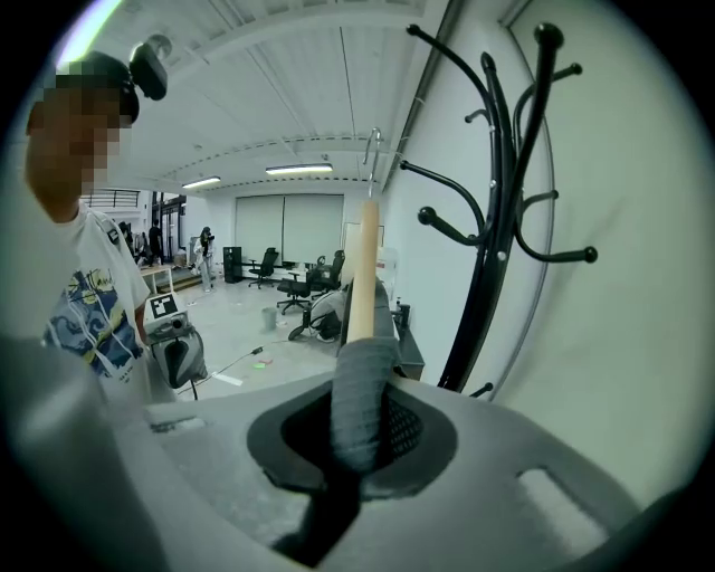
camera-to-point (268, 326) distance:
2.19 m
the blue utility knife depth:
Can't see any blue utility knife
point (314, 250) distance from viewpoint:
4.12 m
